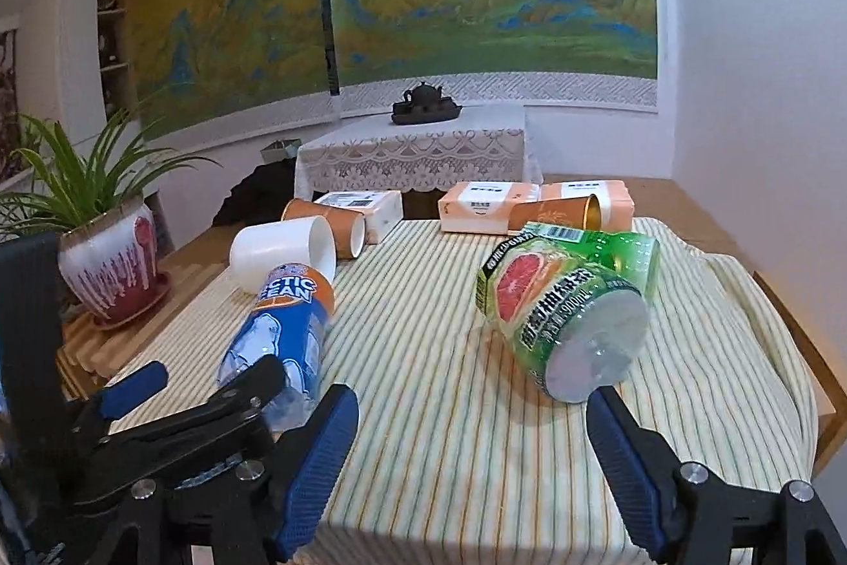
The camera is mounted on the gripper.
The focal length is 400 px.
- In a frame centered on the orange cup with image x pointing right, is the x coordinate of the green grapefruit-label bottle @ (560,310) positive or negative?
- positive
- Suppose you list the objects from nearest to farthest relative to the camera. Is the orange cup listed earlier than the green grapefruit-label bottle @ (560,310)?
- no
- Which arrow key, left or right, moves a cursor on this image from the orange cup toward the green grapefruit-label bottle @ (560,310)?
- right
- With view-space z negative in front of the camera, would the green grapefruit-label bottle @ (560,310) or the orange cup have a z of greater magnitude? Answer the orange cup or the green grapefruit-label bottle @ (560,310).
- the orange cup
